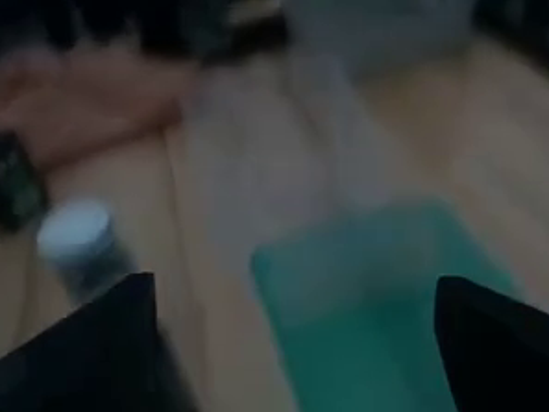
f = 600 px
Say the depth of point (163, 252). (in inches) 19.3 in.
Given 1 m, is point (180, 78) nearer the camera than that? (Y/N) Y.
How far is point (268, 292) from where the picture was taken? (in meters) 0.374 m.
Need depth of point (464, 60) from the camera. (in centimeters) 65.2 cm.
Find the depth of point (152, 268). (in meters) 0.476 m.
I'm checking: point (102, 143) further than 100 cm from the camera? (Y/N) N.
